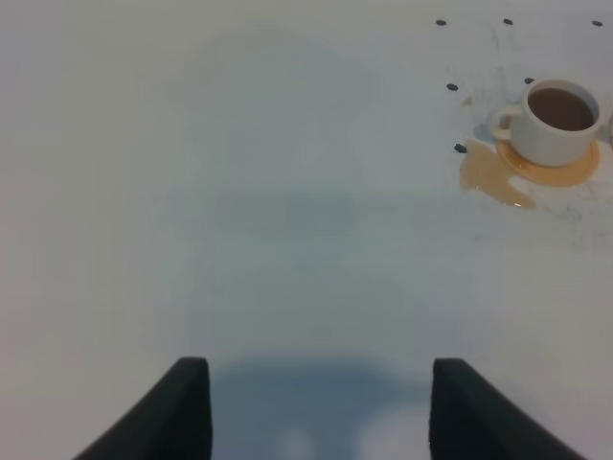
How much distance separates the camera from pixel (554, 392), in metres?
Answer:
I'd estimate 0.301 metres.
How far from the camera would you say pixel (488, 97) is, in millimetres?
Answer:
Its depth is about 433 millimetres.
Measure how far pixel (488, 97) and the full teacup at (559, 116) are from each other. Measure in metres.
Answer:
Close to 0.063 metres.
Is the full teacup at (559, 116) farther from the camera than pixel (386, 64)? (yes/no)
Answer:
No
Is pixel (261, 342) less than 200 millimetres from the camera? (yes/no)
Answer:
No
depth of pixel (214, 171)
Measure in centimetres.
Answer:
39.1 centimetres from the camera.
